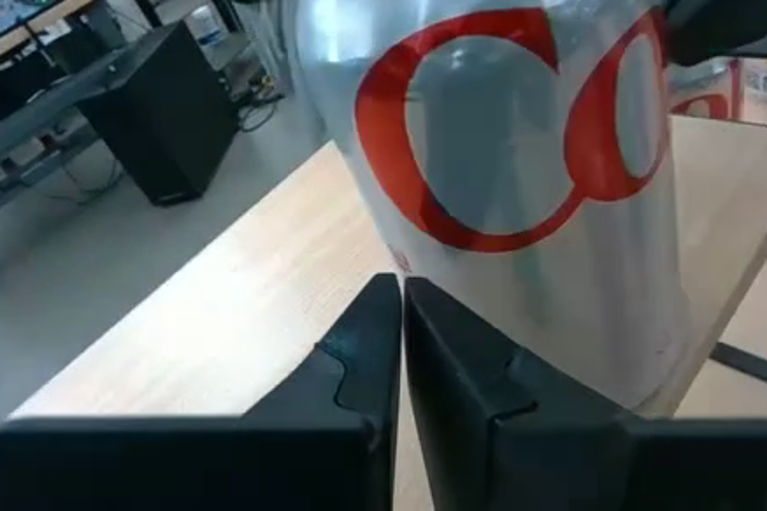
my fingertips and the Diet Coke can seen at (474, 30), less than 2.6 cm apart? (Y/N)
N
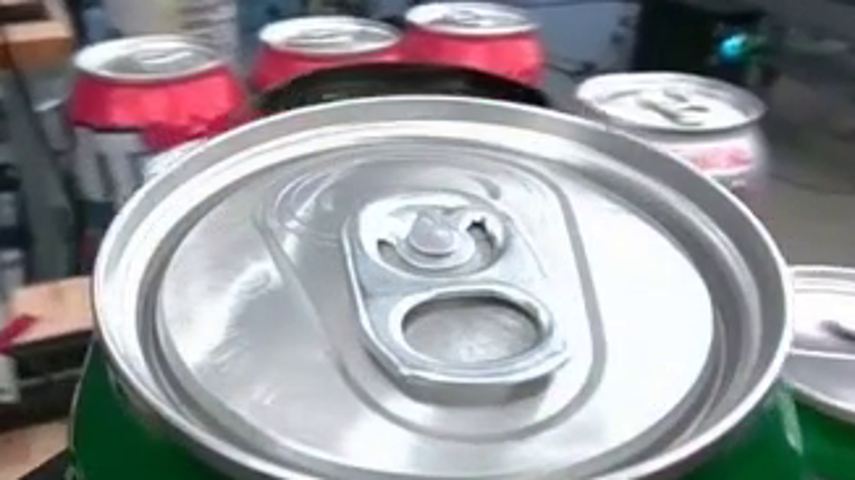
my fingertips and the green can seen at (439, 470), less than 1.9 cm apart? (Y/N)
N
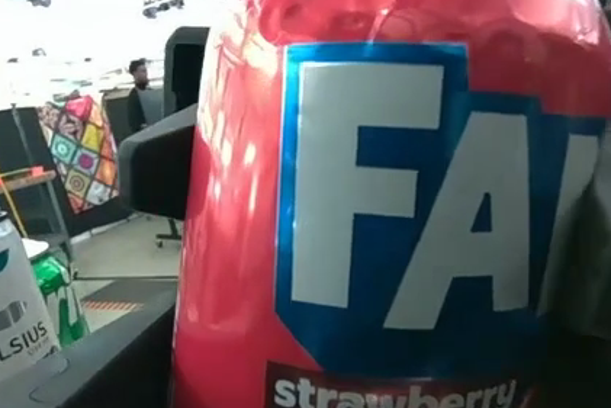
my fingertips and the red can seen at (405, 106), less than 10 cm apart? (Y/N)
Y
